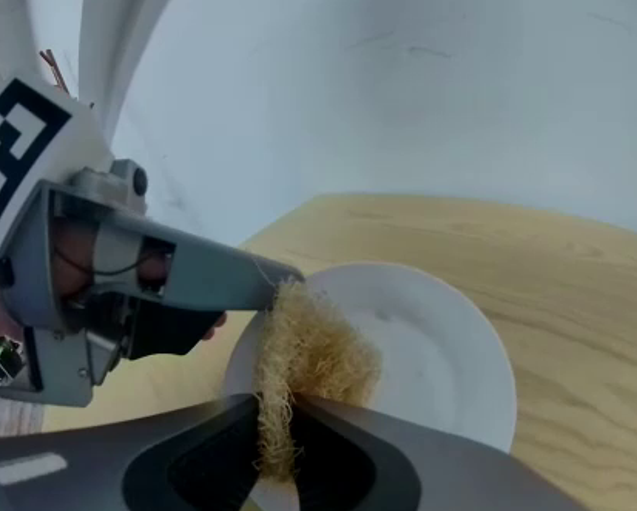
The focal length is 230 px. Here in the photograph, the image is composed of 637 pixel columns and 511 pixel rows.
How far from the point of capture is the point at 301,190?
499 mm

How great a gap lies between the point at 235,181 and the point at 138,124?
24.74 inches

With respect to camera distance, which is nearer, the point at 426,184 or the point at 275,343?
the point at 275,343

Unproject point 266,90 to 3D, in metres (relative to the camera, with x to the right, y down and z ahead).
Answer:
(-0.087, -0.312, 0.388)

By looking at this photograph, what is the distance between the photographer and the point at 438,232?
26.1cm

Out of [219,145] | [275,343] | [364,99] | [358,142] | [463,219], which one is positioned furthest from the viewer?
[219,145]

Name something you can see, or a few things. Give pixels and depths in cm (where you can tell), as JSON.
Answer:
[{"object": "plate", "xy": [432, 351]}, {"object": "scrubber", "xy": [307, 351], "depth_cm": 10.6}]

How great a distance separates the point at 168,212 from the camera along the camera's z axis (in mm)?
1123

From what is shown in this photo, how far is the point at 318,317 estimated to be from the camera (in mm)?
112

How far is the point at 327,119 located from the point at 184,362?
1.324 ft

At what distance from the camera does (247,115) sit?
17.60 inches

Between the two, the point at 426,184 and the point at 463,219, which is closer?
the point at 463,219

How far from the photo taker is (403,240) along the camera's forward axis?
26.8cm

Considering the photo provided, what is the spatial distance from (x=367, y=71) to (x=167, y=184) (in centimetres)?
98.4

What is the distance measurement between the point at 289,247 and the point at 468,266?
0.712 ft

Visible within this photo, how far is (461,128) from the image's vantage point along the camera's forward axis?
0.879 ft

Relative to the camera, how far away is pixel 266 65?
35.2 cm

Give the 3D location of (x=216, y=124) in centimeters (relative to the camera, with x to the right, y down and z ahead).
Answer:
(-24.0, -33.3, 51.0)
